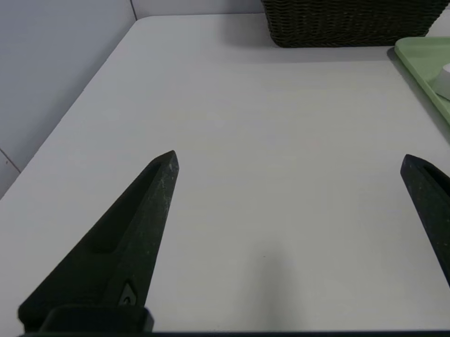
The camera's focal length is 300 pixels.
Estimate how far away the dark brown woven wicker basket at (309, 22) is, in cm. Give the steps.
Physical size: about 23.5 cm
Edges: (268, 23), (432, 23)
Size in the image = 432 - 268 = 164 px
Depth = focal length * physical size / size in the image = 300 * 23.5 / 164 = 43.0 cm
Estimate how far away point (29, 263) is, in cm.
21.5
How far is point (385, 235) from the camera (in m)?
0.224
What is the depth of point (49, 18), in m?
0.348
